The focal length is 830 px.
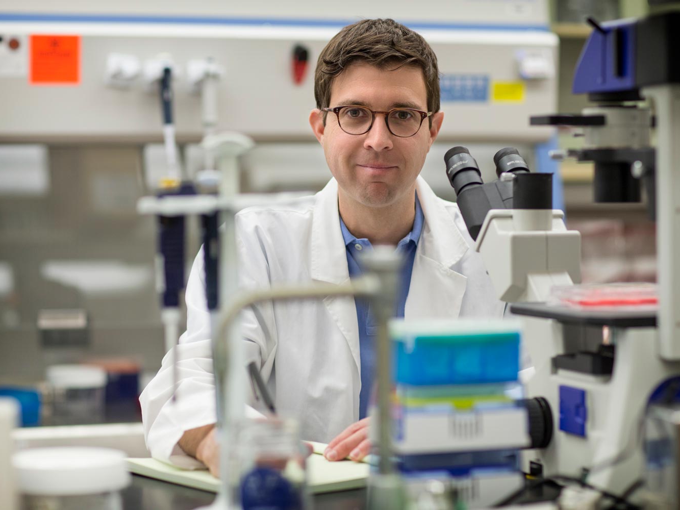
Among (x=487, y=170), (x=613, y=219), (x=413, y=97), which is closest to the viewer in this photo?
(x=413, y=97)

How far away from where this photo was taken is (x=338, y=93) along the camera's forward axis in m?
1.75

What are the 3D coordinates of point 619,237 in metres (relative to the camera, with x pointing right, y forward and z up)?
(1.10, 3.23, 0.07)

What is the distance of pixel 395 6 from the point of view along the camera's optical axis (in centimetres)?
236

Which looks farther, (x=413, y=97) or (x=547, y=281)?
(x=413, y=97)

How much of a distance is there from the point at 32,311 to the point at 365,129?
3.89 ft

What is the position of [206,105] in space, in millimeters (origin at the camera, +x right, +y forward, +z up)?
(-346, 2148, 387)

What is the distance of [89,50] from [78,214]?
49 centimetres

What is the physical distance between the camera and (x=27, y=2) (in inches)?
85.9

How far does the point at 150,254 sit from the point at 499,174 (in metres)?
1.30

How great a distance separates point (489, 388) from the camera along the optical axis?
0.92 m

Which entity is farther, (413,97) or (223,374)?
(413,97)

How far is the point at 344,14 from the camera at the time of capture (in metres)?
2.32

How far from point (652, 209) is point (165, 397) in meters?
0.82

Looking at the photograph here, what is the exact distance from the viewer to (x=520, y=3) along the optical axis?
2397 mm

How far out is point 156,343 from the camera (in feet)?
7.95

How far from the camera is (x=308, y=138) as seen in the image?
228 cm

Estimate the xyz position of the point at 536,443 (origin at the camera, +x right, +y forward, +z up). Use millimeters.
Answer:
(270, 1135, -260)

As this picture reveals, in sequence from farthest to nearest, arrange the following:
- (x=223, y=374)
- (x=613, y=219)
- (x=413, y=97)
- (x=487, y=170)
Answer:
(x=613, y=219)
(x=487, y=170)
(x=413, y=97)
(x=223, y=374)

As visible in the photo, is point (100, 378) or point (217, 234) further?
point (100, 378)

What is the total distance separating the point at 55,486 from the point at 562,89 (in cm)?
271

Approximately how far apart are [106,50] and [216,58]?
0.92 ft

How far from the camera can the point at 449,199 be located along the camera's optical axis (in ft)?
8.73
